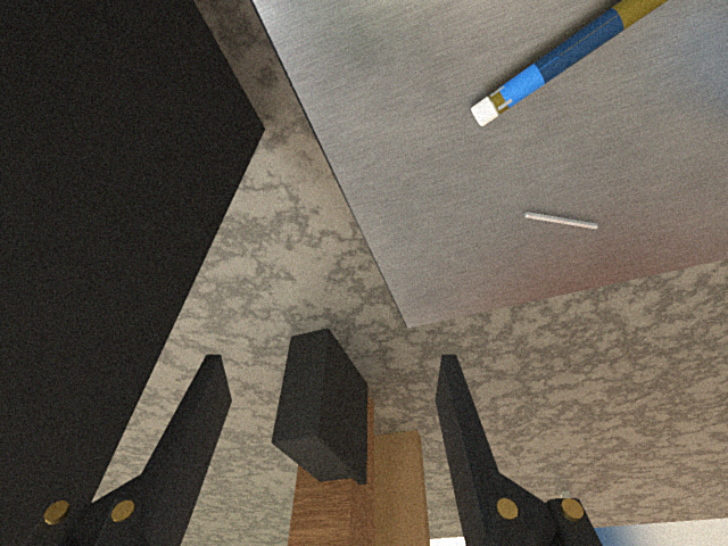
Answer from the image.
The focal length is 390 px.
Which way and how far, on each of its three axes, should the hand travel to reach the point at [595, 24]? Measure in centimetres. 12.8 centimetres right, 11.3 centimetres up, 12.8 centimetres forward
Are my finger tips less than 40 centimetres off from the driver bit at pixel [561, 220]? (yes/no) Yes
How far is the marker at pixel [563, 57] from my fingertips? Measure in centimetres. 19.8 centimetres
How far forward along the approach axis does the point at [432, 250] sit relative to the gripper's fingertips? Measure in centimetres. 17.2 centimetres
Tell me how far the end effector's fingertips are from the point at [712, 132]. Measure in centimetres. 27.7 centimetres
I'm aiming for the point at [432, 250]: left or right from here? Right
